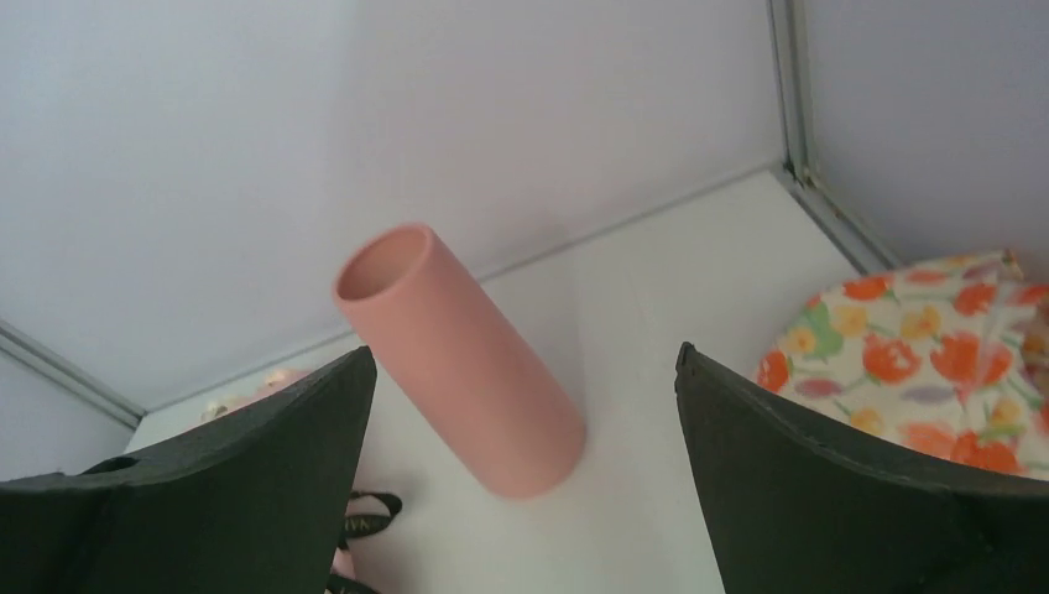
Input: Could a parallel gripper set to 60 mm close around the vase at (457, 358)?
Output: Nope
Input: Can u tell how long the vase at (457, 358) is
Output: About 278 mm
